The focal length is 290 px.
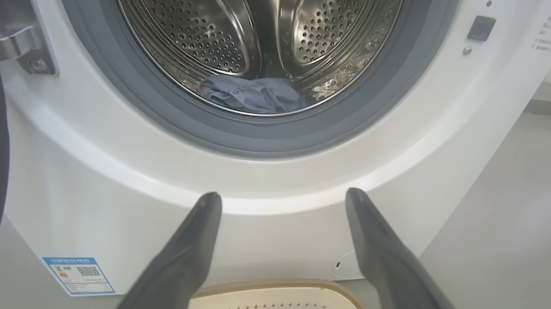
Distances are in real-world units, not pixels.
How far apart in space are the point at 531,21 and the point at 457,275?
0.488 metres

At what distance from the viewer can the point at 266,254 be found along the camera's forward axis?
1.424ft

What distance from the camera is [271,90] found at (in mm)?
420

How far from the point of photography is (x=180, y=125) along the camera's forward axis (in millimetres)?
300

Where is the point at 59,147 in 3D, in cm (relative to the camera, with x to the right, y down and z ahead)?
(-20.4, -0.7, 27.8)

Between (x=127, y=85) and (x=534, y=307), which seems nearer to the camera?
(x=127, y=85)

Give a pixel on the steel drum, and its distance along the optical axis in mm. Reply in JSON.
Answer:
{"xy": [196, 10], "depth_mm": 497}

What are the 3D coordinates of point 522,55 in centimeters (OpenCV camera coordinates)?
(24.1, -9.6, 25.8)

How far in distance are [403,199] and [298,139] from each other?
6.87 inches

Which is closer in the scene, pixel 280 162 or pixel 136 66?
pixel 136 66

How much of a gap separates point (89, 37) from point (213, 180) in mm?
190

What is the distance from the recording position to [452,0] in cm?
23.7

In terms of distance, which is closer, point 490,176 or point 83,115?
point 83,115

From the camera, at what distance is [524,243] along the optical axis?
61.8cm

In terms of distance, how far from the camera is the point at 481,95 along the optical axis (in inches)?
11.36

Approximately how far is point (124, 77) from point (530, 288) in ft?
2.511

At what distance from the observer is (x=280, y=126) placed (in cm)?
34.7

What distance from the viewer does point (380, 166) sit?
355mm
